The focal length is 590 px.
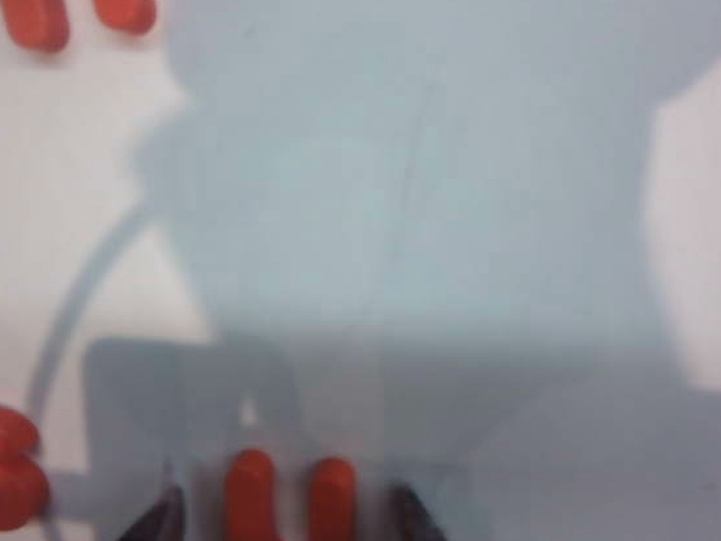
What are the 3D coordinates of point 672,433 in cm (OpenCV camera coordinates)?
(4.6, 2.4, 9.0)

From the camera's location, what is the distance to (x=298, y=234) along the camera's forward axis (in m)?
0.088

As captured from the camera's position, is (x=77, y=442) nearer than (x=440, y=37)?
No

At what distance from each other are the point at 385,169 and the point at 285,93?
0.018 m

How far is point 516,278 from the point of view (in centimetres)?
8.6

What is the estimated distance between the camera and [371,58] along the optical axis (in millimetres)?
80

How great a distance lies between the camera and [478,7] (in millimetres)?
77

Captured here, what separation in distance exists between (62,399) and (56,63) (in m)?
0.055

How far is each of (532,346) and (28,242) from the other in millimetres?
80

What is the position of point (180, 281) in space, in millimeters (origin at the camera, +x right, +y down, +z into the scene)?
(-28, 2, 93)

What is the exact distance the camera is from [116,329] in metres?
0.096

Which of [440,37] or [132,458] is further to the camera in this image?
[132,458]

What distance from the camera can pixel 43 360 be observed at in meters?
0.099

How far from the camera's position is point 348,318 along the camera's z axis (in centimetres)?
9.1

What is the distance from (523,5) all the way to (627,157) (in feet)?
0.079

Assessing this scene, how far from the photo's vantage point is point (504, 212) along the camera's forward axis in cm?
8.4

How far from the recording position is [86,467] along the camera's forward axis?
0.340ft

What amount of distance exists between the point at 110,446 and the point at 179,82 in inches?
2.45

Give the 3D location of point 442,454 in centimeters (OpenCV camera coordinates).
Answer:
(1.3, 2.9, 9.5)
